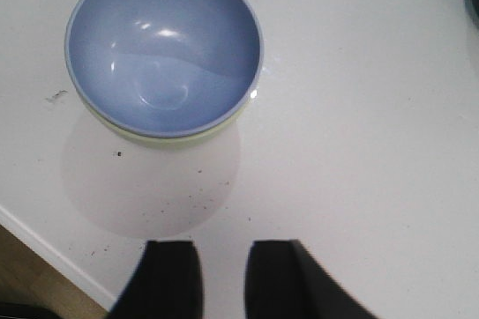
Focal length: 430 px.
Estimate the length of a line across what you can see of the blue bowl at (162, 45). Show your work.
True size ≈ 13.4 cm
Edges: (65, 50), (261, 50)
Size in pixels = 261 - 65 = 196 px
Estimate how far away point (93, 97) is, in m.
0.301
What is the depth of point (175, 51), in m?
0.358
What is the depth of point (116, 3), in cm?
32.3
